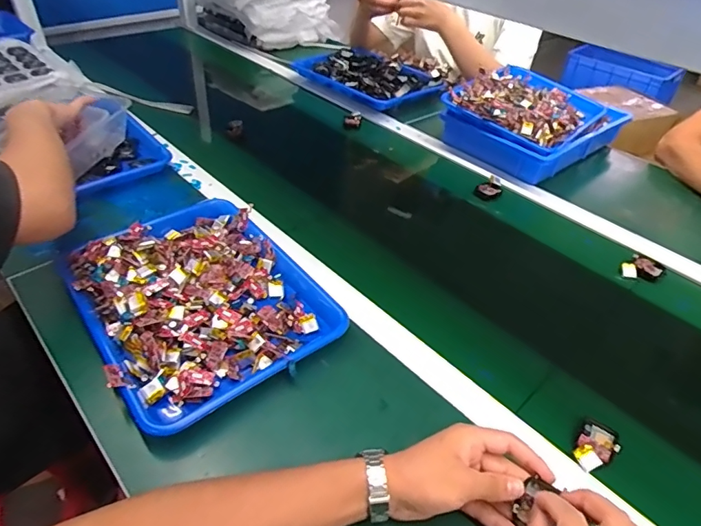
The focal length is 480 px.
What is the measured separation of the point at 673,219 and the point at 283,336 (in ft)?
2.35

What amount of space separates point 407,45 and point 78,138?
978 mm

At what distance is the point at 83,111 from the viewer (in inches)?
28.65

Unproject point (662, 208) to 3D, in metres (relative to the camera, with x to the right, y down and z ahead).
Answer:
(0.556, -0.096, 0.851)

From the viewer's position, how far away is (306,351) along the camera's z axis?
0.53 meters

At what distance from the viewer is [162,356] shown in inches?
20.01

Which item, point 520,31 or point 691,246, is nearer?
point 691,246

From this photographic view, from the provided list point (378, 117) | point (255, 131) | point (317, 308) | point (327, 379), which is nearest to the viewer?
point (327, 379)

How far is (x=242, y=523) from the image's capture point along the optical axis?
355 millimetres

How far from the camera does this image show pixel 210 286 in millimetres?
591

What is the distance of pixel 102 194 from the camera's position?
0.75 m

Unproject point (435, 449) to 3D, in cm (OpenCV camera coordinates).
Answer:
(7.2, 15.7, 40.3)

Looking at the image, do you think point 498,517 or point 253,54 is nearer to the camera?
point 498,517

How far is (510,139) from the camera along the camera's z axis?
852mm

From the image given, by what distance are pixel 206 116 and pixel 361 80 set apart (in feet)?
2.35

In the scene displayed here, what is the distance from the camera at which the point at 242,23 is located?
1225mm

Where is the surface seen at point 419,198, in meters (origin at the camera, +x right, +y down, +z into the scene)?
(0.201, -0.187, 1.386)

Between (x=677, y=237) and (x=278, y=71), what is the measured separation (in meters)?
0.95

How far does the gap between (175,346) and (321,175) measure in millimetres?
1693

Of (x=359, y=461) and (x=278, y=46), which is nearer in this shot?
(x=359, y=461)

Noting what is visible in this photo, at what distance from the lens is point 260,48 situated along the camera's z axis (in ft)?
4.25

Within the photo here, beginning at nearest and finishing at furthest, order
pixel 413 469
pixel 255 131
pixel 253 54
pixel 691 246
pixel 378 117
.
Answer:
1. pixel 413 469
2. pixel 691 246
3. pixel 378 117
4. pixel 253 54
5. pixel 255 131

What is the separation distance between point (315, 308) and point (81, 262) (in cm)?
30.1
